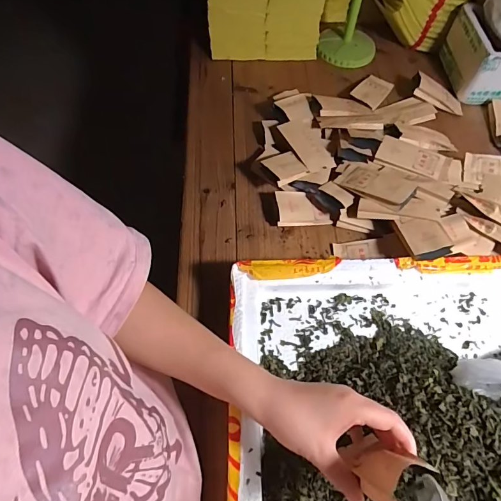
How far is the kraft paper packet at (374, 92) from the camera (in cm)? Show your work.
Opposite edges: (359, 82), (386, 99)
Actual size ≈ 6.2 cm
Apparent size = √((386 - 359)² + (99 - 82)²) = 32 px
Focal length ≈ 380 px
Distance from the camera = focal length × actual size / apparent size = 380 × 6.2 / 32 = 73.6 cm
